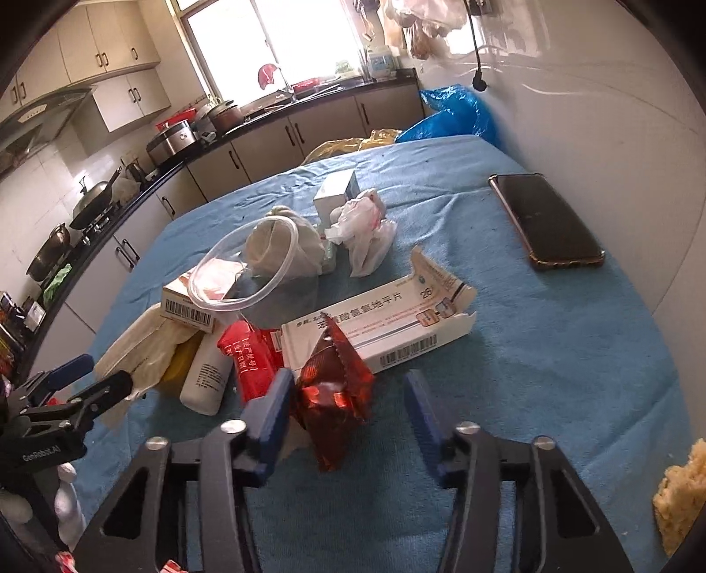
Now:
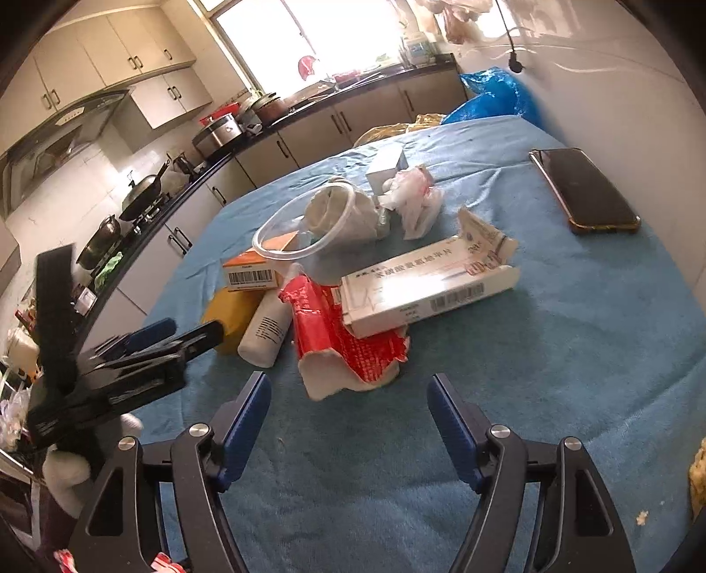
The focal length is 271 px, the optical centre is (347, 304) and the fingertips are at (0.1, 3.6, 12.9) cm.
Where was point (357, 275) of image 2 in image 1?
[298, 323]
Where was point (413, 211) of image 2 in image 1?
[361, 247]
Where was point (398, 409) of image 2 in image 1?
[347, 468]
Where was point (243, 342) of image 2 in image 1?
[184, 390]
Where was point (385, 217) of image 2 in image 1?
[332, 250]
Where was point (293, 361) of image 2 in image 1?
[236, 409]
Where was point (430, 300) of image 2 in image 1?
[380, 357]
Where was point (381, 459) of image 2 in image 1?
[336, 515]
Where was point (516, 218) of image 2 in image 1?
[473, 253]
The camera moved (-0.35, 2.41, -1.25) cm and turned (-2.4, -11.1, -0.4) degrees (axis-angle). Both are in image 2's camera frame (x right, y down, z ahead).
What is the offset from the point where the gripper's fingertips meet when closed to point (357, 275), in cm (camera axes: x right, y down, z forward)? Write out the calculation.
In image 1: (298, 323)
Lens distortion: small
Corrected for the turn = (298, 323) rotated by (2.4, 11.1, 0.4) degrees = (351, 311)
Shift in y = 311 - 275 = 36 px
Pixels from centre = 311 - 304 = 7 px
Depth = (focal length · move down - pixels from centre · move ahead) / shift = (271 · 2.41 - 7 · (-1.25)) / 36 = (653.11 - (-8.75)) / 36 = 661.86 / 36 = 18.4 cm
Right of the camera = (x - centre x) · depth / focal length = (357 - 347) · 18.4 / 271 = 0.7 cm
Down from the camera = (y - centre y) · depth / focal length = (275 - 304) · 18.4 / 271 = -2.0 cm
From the fingertips = (right, down, depth) - fingertips = (0.7, -2.0, 18.4) - (0.1, 3.6, 12.9) = (0.6, -5.6, 5.5) cm
Would closing now pinch that exact spot? no
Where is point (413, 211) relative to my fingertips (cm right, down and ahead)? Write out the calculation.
In image 1: (361, 247)
Lens distortion: too large to triangulate
Depth by eye ≈ 21.1 cm
Right of the camera ≈ 5.4 cm
Down from the camera ≈ -7.7 cm
From the fingertips = (right, down, depth) - fingertips = (5.4, -7.7, 21.1) - (0.1, 3.6, 12.9) = (5.3, -11.3, 8.2) cm
Would closing now pinch that exact spot? no
